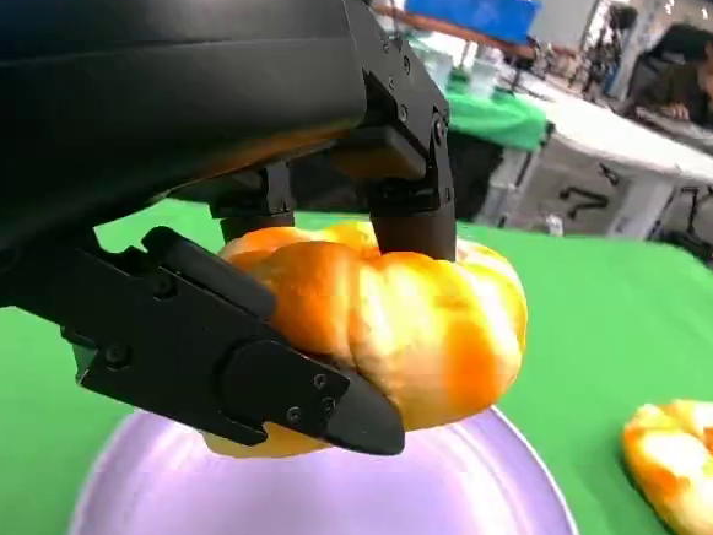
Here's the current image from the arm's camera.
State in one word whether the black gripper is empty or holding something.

Holding

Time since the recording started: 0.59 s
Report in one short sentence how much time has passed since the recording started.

0.59 s have passed since the recording started.

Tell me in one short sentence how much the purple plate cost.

The photo can't show what the plate cost.

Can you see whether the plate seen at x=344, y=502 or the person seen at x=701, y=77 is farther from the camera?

The person

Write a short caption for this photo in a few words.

Robot gripper holding bread over a plate

